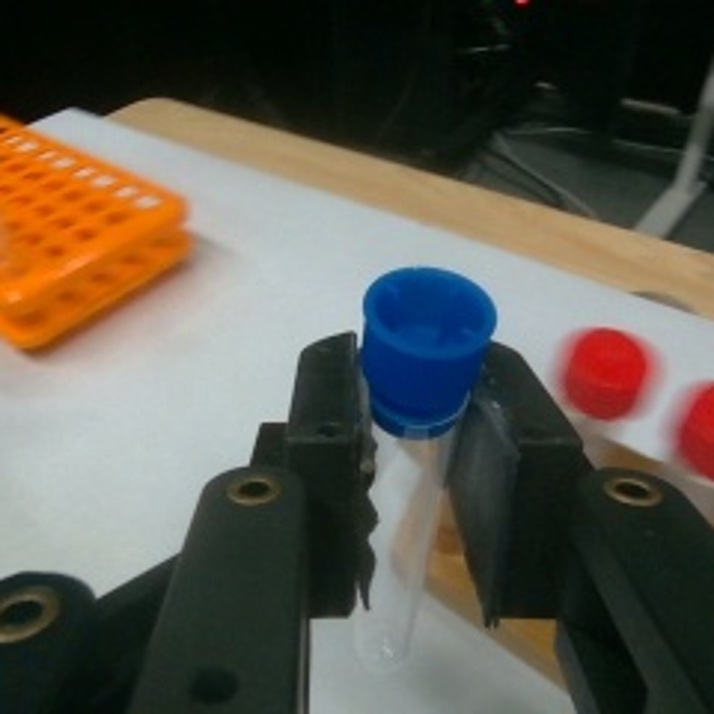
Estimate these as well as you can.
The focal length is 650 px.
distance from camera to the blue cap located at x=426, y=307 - 85 mm
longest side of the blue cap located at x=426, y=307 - 22 mm
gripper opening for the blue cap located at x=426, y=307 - 15 mm
